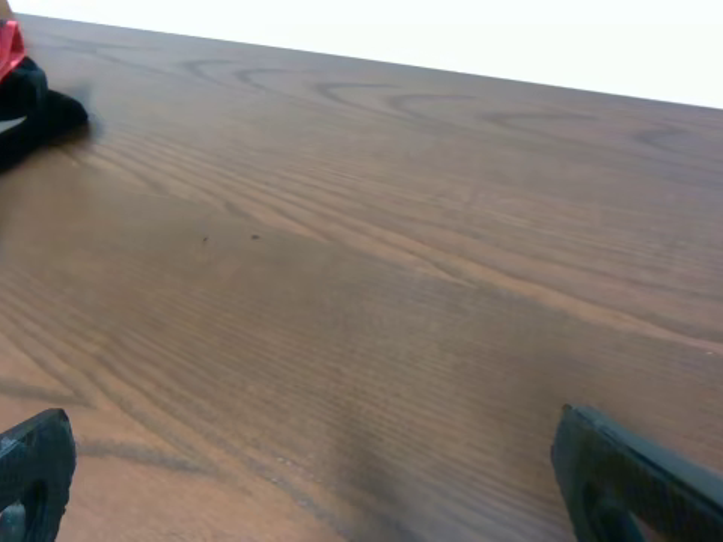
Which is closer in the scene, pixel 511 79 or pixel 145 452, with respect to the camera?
pixel 145 452

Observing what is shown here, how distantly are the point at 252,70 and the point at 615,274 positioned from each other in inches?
18.78

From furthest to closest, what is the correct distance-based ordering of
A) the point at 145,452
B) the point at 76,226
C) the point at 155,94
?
the point at 155,94 → the point at 76,226 → the point at 145,452

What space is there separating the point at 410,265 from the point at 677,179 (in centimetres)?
24.5

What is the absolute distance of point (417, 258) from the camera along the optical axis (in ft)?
1.14

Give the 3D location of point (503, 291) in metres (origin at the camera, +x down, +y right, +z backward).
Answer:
(0.013, 0.090, -0.324)

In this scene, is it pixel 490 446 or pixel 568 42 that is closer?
pixel 490 446

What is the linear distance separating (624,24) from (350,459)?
19.76 inches

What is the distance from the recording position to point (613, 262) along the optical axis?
346 millimetres

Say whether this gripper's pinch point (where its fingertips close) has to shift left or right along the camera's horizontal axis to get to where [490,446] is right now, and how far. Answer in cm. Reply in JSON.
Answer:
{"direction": "right", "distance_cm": 7.3}

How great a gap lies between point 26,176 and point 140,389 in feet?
0.95

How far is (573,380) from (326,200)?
0.22 metres

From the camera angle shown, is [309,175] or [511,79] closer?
[309,175]

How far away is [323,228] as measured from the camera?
36.9 cm

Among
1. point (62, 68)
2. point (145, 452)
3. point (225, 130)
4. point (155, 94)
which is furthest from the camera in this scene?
point (62, 68)

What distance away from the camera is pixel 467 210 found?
38.7cm

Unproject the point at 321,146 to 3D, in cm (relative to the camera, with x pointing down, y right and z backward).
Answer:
(-11.7, -3.8, -45.8)

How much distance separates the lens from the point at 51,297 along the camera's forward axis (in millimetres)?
310

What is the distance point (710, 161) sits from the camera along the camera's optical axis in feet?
1.45

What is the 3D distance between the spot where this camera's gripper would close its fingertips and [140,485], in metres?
0.17

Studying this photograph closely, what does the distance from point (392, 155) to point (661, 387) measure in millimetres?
272

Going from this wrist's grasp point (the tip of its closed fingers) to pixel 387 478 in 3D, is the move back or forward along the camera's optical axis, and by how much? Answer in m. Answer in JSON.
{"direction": "forward", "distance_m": 0.138}

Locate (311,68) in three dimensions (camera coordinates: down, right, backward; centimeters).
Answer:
(-25.1, -6.3, -60.0)

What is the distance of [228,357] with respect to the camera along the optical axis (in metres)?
0.28

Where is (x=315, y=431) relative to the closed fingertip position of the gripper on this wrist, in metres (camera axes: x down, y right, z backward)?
(0.047, -0.013, -0.153)

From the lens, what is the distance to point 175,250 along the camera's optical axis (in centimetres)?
34.7

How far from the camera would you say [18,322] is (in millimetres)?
293
